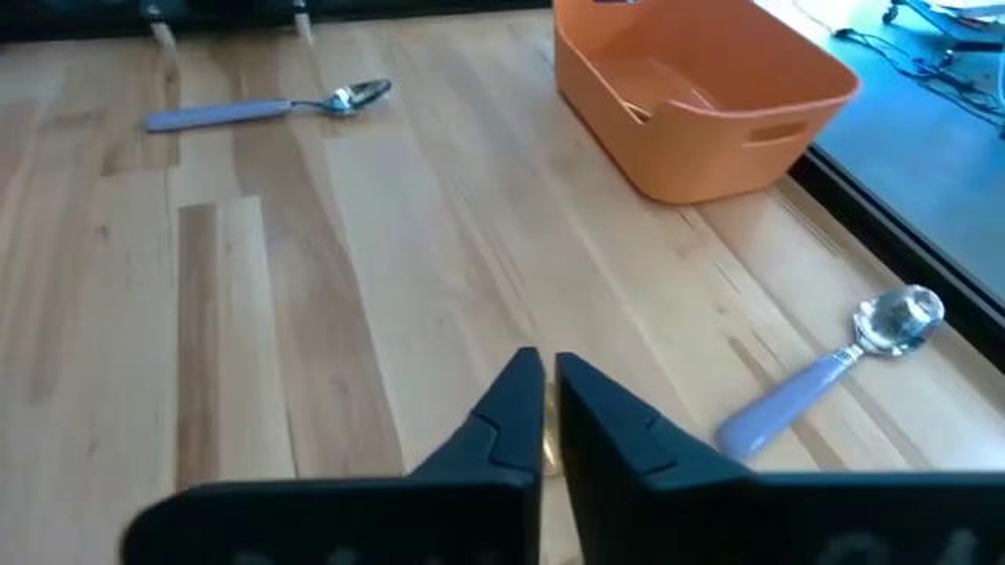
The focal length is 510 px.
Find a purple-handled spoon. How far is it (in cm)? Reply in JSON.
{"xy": [825, 374], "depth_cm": 26.3}
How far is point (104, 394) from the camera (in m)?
0.22
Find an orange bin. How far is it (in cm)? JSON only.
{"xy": [699, 94], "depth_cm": 42.8}
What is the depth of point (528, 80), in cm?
42.8
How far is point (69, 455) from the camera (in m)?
0.20
